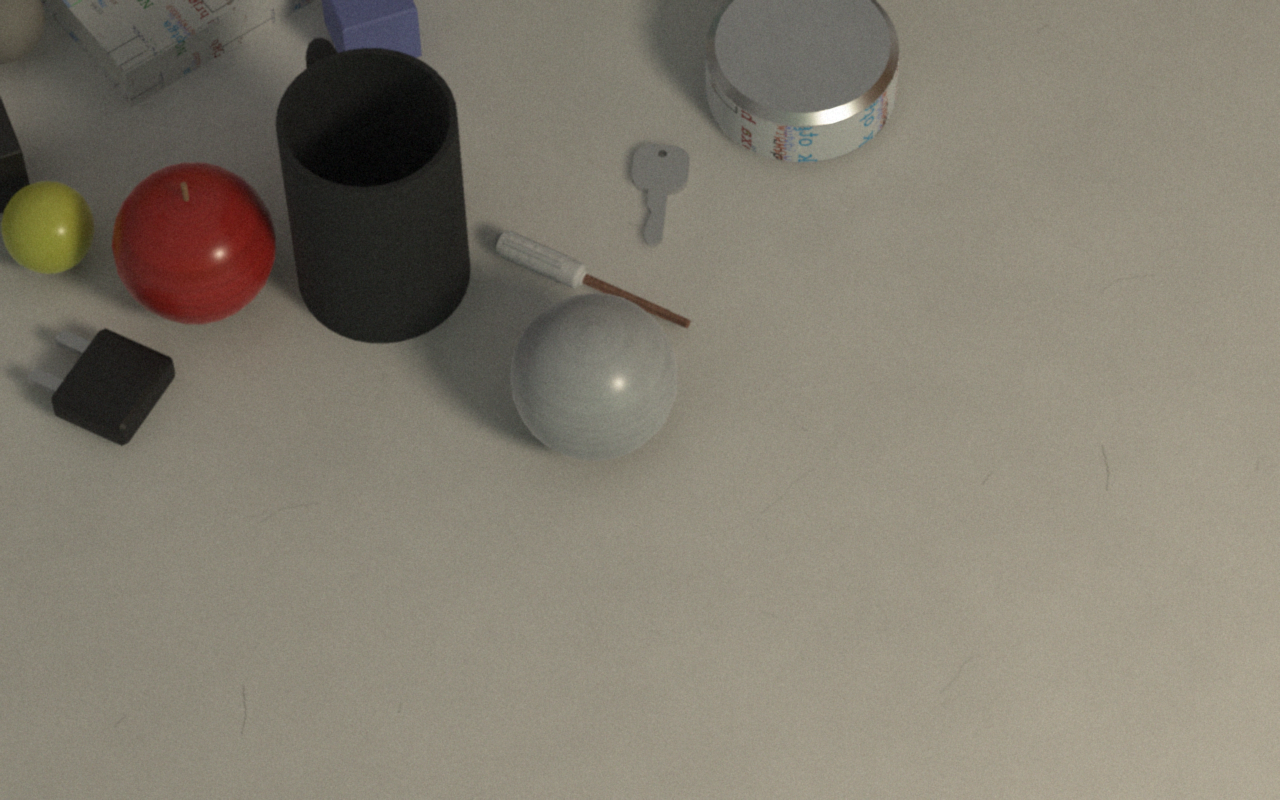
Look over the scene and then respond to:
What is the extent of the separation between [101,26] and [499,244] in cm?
21.0

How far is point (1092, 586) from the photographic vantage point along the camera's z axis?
1.718 m

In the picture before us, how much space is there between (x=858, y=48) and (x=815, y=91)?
3.0 centimetres

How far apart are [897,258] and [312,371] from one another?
0.844 ft

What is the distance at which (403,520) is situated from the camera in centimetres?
174.0

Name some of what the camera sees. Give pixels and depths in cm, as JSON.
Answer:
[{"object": "mug", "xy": [382, 233], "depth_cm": 172.3}, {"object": "can", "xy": [802, 75], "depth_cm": 182.2}]

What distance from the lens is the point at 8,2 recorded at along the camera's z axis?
1.848 meters

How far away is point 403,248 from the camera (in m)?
1.736

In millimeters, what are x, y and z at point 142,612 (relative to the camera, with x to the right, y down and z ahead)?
(-204, 87, 1718)

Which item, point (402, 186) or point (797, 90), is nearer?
point (402, 186)

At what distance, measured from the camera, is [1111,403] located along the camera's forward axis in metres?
1.767

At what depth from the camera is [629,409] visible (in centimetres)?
170.8

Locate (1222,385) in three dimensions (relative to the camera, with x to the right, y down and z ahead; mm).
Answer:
(247, -6, 1771)

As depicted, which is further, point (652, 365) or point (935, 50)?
point (935, 50)

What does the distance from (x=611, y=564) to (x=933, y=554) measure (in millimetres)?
133

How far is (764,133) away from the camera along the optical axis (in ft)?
5.978

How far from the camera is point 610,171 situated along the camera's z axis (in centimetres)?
183.9
